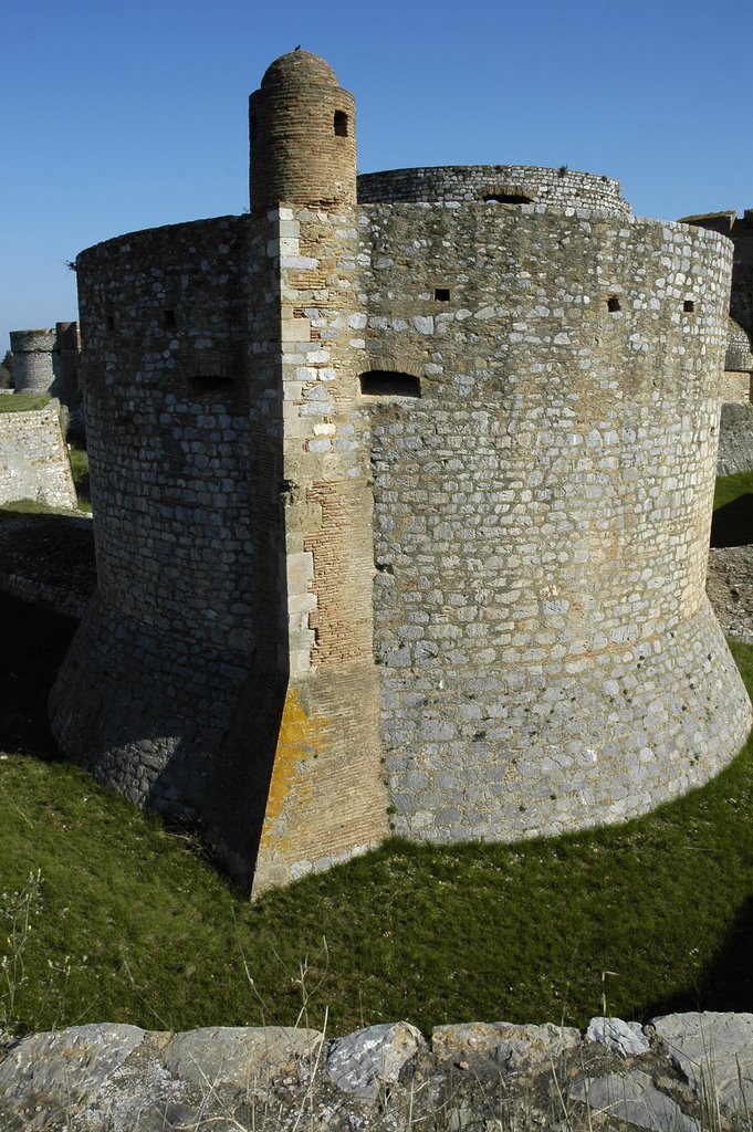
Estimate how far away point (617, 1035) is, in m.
4.188
